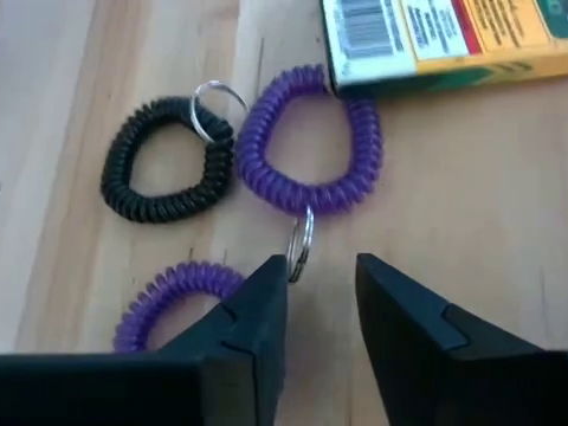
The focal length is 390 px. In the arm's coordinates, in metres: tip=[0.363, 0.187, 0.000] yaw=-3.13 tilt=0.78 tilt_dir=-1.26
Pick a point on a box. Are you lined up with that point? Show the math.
Box: pixel (427, 45)
Spot straight below the gripper: (334, 280)
Error right in the image ≈ 0.034 m
Error up in the image ≈ 0.064 m
Image right, in the arm's axes = (cos(yaw), sin(yaw)) = (cos(-3.13), sin(-3.13)) = (-1.000, -0.012)
Image up, in the arm's axes = (-sin(yaw), cos(yaw)) = (0.012, -1.000)
Move = error right × image right + error up × image up = 0.034 × (-1.000, -0.012) + 0.064 × (0.012, -1.000) = (-0.033, -0.064) m
New position = tip + move = (0.363, 0.187) + (-0.033, -0.064) = (0.330, 0.123) m
Length of the move = √((-0.033)² + (-0.064)²) = 0.072 m
Lined up (within 0.02 m)? 0.072 ≥ 0.02, so no
